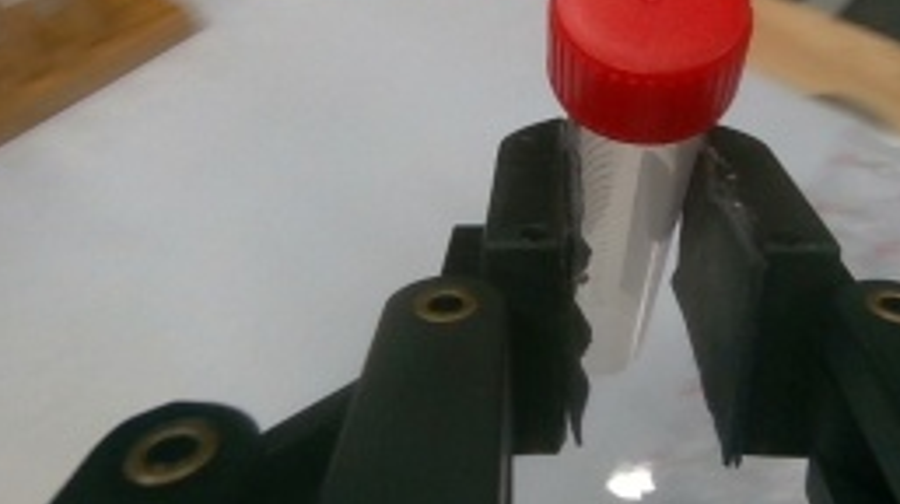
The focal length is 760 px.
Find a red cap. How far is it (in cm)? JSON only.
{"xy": [649, 5], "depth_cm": 6.4}
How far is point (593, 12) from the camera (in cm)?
6.4
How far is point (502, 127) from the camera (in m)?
0.344
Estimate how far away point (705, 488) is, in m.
0.235
